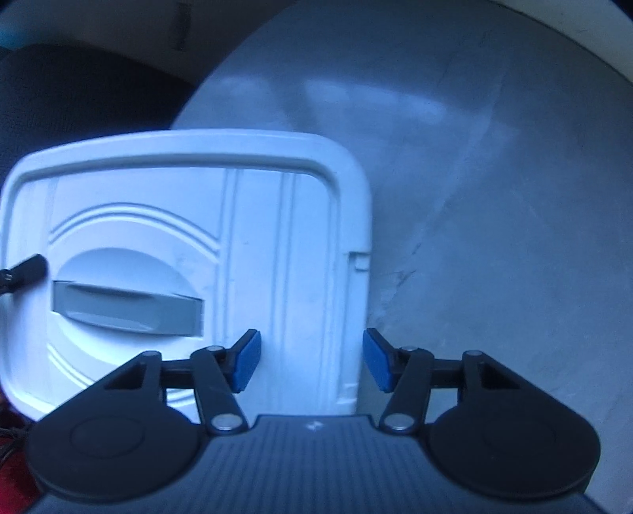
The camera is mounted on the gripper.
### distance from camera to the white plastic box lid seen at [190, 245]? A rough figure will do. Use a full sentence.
In this image, the depth of the white plastic box lid seen at [190, 245] is roughly 0.13 meters.

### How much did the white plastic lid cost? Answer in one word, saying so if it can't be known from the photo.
Unknown

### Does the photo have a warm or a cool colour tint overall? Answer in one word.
Cool

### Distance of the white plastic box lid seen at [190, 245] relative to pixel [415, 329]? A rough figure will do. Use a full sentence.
Measured in 3D, the distance from pixel [415, 329] to the white plastic box lid seen at [190, 245] is 0.13 meters.

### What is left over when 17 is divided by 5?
A remainder of 2

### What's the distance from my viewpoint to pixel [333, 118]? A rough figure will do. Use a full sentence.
The scene depth at pixel [333, 118] is 0.17 meters.

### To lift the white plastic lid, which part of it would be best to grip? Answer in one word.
Handle

